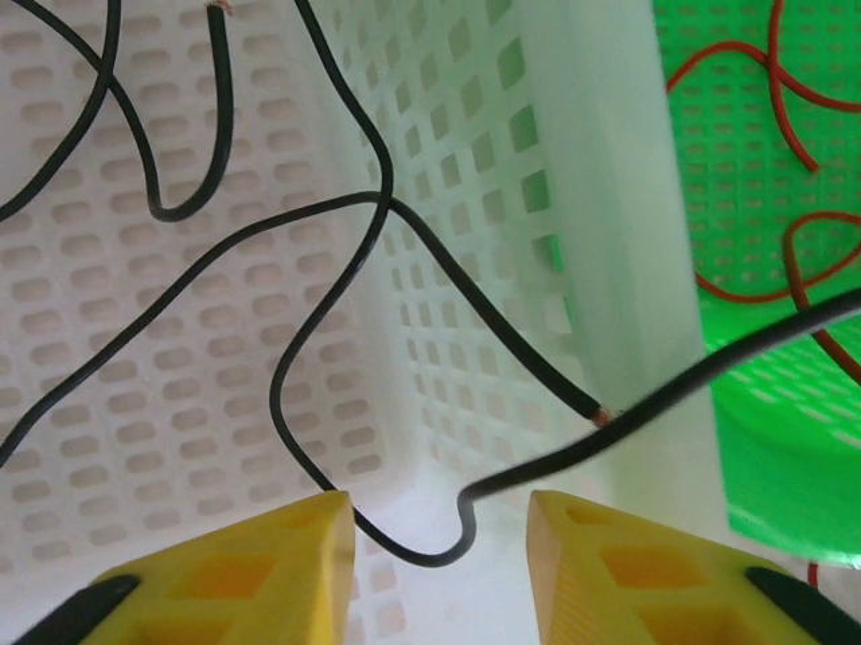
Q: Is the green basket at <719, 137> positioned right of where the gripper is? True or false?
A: True.
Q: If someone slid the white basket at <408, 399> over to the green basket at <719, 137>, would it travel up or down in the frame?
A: Up.
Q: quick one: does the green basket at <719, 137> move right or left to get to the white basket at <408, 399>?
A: Left.
